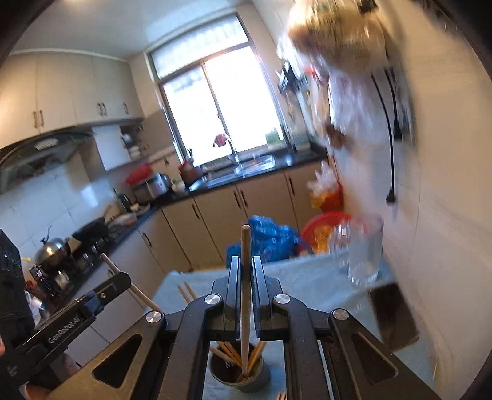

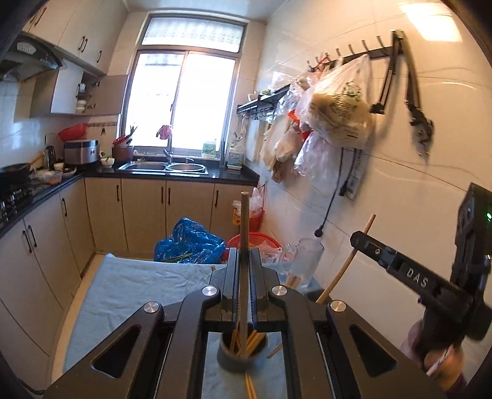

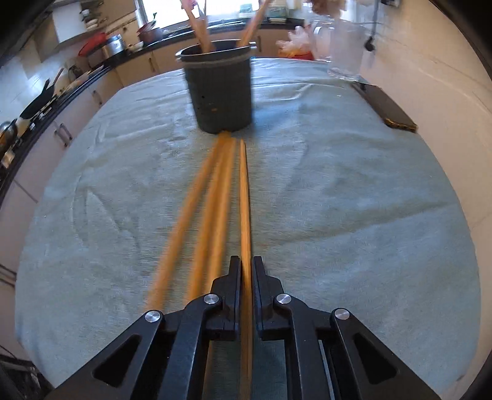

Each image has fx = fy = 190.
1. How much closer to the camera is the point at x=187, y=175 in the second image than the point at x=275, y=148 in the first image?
0.41 meters
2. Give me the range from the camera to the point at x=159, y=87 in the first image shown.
around 1.64 meters
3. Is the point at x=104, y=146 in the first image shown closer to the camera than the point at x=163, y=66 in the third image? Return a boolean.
false
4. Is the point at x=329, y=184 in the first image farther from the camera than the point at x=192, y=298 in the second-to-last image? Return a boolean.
true
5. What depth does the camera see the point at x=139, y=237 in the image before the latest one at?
around 1.38 meters
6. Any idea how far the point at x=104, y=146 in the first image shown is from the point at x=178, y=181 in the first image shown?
around 0.86 meters
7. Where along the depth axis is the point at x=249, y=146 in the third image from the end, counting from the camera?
around 1.85 meters
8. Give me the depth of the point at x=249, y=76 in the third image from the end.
around 1.55 meters
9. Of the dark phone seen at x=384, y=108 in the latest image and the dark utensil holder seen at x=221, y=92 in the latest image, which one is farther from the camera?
the dark phone
